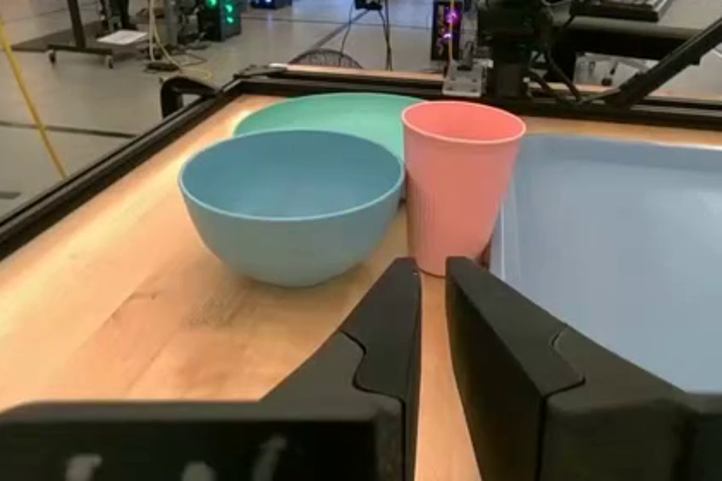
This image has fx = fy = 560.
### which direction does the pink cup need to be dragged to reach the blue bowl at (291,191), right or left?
left

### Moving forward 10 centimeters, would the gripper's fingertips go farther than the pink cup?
no

